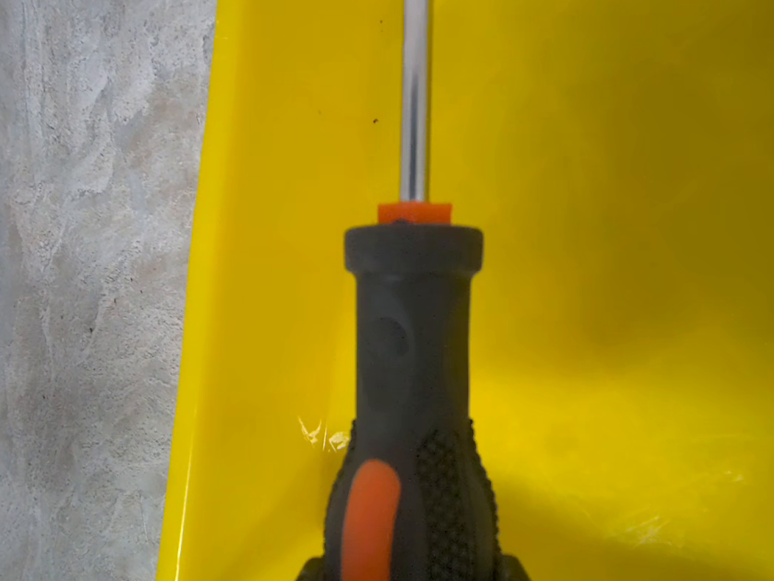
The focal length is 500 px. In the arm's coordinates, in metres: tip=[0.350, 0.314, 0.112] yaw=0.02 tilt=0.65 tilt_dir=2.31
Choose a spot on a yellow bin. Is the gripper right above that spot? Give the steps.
Yellow bin: at (725, 208)
Where the gripper would land: (527, 442)
Error right in the picture ≈ 0.060 m
Error up in the picture ≈ 0.073 m
Picture right, in the arm's axes = (cos(yaw), sin(yaw)) = (cos(0.02), sin(0.02)) = (1.000, 0.020)
Picture up, in the arm's axes = (-sin(yaw), cos(yaw)) = (-0.020, 1.000)
Move = error right × picture right + error up × picture up = 0.060 × (1.000, 0.020) + 0.073 × (-0.020, 1.000) = (0.059, 0.074) m
New position = tip + move = (0.350, 0.314) + (0.059, 0.074) = (0.409, 0.388) m
Distance to move = √(0.059² + 0.074²) = 0.095 m
Lined up (within 0.02 m)? 0.095 ≥ 0.02, so no
